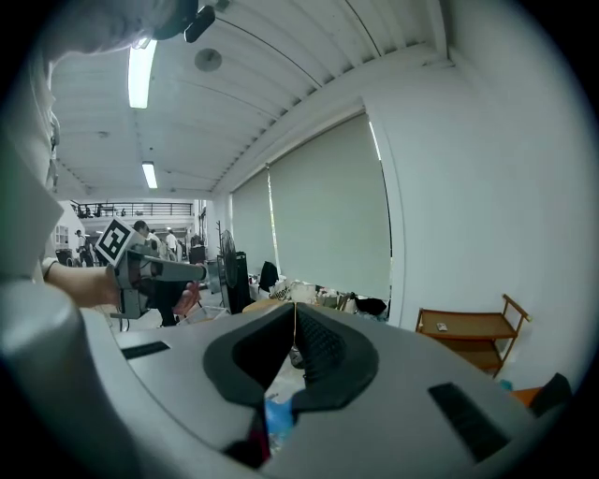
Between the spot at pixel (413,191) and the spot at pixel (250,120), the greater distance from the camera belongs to the spot at pixel (250,120).
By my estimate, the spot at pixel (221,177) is three hundred thirty-two centimetres from the camera.
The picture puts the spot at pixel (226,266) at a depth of two hundred one centimetres.
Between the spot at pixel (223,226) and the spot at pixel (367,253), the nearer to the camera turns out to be the spot at pixel (367,253).
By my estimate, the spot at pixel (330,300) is one hundred forty-nine centimetres from the camera.
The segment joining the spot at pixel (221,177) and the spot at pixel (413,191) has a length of three hundred eighty-eight centimetres.
